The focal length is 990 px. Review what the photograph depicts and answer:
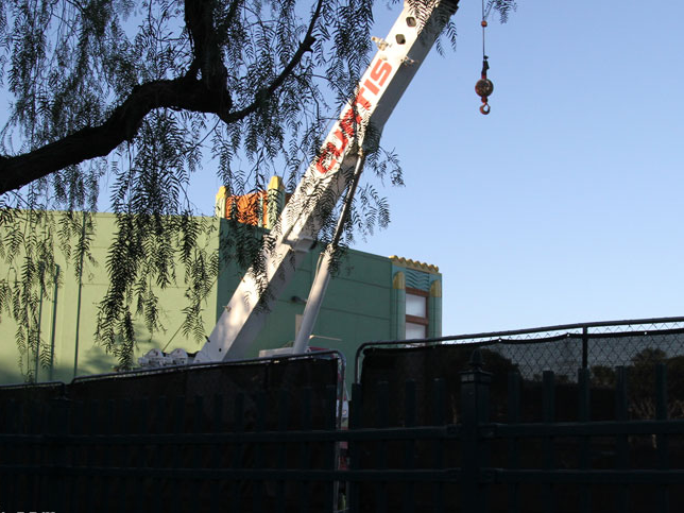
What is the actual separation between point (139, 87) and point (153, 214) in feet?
2.71

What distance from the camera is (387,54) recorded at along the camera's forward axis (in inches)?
696

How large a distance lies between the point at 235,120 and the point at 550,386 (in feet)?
11.2

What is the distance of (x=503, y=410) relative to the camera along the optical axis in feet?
17.9

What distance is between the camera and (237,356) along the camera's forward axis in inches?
701

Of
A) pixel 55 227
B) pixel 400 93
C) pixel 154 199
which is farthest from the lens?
pixel 400 93

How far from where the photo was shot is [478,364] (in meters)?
3.91

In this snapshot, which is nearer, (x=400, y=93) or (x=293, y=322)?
(x=400, y=93)

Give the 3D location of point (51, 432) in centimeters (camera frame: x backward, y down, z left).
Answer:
(-591, 104, 171)

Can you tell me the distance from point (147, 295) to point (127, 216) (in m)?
0.73

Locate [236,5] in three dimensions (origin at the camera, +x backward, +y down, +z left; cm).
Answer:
(-644, -164, 69)

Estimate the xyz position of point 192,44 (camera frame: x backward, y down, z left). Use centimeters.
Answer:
(-661, -142, 100)

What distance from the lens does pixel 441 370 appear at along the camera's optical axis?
597 centimetres

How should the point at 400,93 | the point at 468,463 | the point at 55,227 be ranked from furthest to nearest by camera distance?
the point at 400,93
the point at 55,227
the point at 468,463

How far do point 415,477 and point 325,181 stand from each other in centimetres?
306

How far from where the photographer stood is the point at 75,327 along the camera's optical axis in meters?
31.0

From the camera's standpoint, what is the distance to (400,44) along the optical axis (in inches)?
693

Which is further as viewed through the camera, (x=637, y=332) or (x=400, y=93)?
(x=400, y=93)

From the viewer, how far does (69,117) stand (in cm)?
708

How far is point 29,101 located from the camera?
702 centimetres

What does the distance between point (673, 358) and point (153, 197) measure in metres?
3.26

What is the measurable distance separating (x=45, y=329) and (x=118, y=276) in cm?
2583

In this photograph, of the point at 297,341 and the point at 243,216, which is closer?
the point at 243,216
